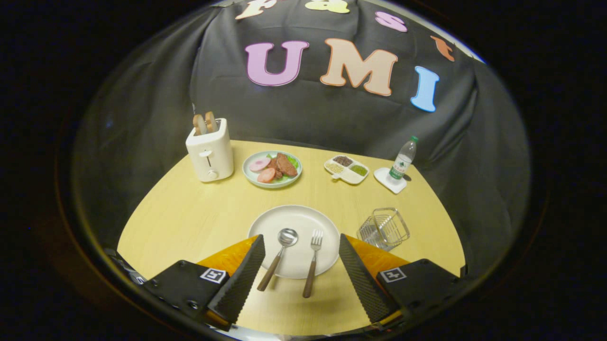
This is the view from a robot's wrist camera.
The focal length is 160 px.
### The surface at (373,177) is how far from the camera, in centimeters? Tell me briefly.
In this image, the depth of the surface at (373,177) is roughly 60.1 centimeters.

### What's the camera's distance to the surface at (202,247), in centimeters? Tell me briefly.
The surface at (202,247) is at a depth of 25.9 centimeters.

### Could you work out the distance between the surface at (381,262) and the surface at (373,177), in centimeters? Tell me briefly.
The distance separating the surface at (381,262) and the surface at (373,177) is roughly 56.3 centimeters.

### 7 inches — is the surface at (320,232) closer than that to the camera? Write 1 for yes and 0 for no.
0

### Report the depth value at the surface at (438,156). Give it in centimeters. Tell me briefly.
The distance between the lens and the surface at (438,156) is 73.8 centimeters.

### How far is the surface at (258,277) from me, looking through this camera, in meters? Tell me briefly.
Measured from the camera, the surface at (258,277) is 0.235 meters away.

